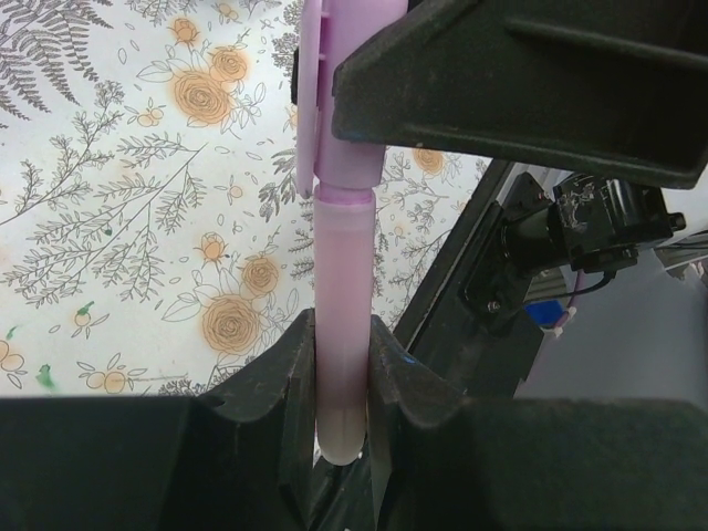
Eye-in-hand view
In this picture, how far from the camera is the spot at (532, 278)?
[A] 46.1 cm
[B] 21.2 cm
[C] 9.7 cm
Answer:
[A]
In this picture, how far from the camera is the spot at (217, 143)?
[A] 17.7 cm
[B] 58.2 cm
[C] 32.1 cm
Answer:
[C]
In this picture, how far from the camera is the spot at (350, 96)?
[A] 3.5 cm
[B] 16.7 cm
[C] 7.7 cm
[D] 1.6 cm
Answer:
[C]
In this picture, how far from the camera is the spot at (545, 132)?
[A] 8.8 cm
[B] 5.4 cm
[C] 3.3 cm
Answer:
[A]
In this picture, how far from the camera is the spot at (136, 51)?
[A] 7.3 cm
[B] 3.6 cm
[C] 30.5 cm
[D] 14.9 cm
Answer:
[C]
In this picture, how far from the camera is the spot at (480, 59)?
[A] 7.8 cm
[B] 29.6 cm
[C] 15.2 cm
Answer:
[A]
